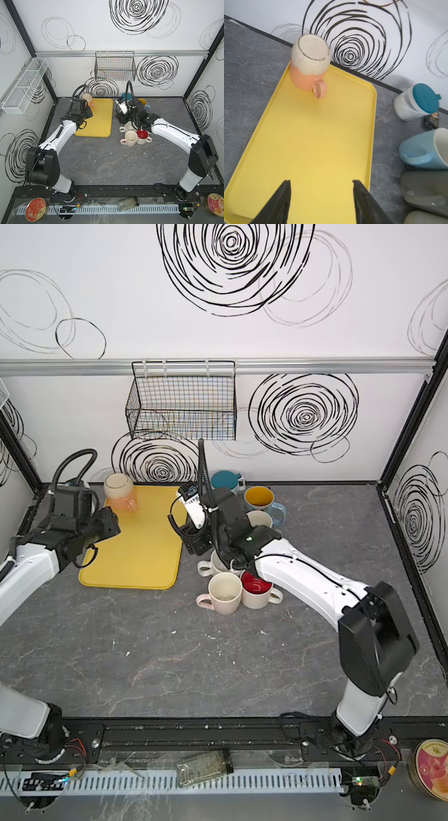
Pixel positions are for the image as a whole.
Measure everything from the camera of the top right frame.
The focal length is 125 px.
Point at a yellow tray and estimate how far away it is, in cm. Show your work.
Location: (308, 145)
Edge pixels: (248, 142), (372, 152)
Size in the image = sqrt((372 - 248)^2 + (152 - 142)^2) = 124 px
Real size: about 28.1 cm
Distance from the camera = focal length * real size / size in the image = 125 * 28.1 / 124 = 28.3 cm
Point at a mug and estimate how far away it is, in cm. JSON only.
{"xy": [310, 63], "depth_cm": 25.5}
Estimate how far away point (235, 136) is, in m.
0.250
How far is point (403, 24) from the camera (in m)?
0.310
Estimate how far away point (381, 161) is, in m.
0.325
